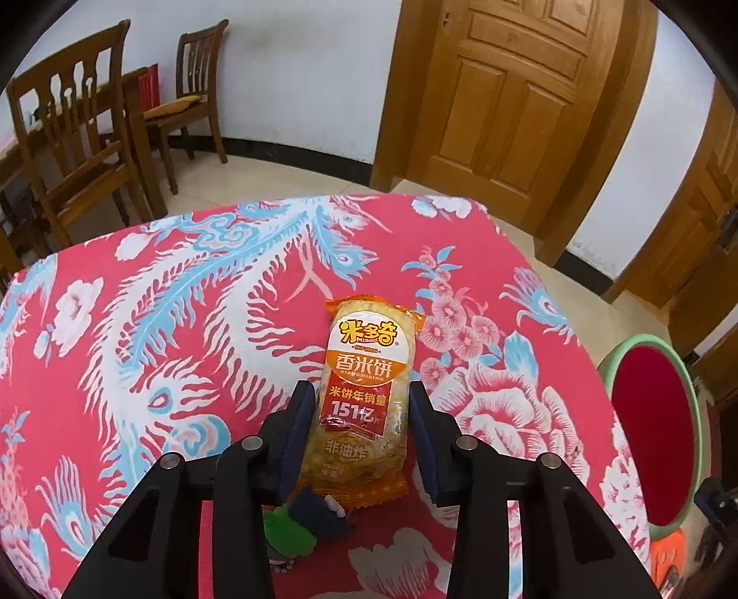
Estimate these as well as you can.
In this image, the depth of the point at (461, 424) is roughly 13.2 centimeters.
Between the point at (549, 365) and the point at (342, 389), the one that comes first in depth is the point at (342, 389).
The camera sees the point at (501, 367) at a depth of 15.5 centimeters.
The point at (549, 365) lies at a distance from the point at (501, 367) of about 4.2 centimeters.
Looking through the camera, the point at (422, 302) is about 17.8 centimeters away.
